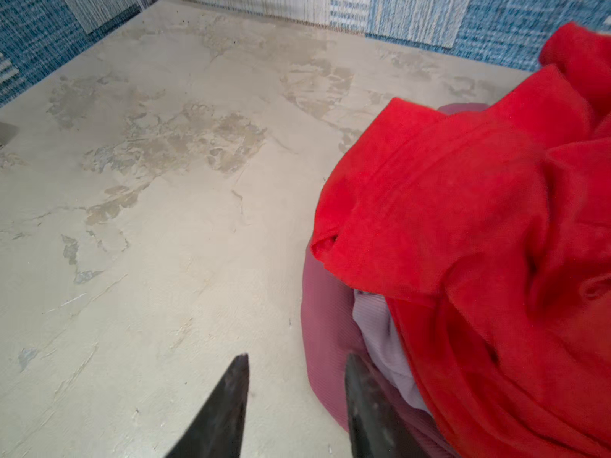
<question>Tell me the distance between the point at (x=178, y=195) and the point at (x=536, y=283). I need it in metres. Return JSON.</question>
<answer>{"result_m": 0.297}</answer>
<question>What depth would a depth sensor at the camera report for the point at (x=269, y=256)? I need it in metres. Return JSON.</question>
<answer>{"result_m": 0.240}</answer>
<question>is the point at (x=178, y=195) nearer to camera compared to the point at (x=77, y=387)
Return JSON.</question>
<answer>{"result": false}</answer>
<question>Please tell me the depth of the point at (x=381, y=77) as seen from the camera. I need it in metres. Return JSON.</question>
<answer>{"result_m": 0.349}</answer>
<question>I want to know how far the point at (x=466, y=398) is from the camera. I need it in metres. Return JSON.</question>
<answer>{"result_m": 0.127}</answer>
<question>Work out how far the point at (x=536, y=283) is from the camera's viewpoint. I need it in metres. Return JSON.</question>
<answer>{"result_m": 0.115}</answer>
